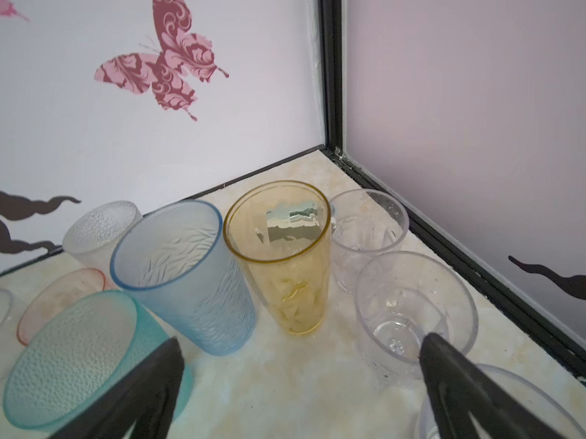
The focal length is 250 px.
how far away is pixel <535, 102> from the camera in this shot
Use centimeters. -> Approx. 21.9 cm.
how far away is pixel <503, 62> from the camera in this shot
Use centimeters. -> Approx. 23.0 cm.
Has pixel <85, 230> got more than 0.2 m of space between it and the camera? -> Yes.
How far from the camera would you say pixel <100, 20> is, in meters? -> Approx. 0.329 m.
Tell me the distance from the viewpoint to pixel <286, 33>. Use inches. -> Approx. 16.8 in.
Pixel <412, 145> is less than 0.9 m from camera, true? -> Yes.
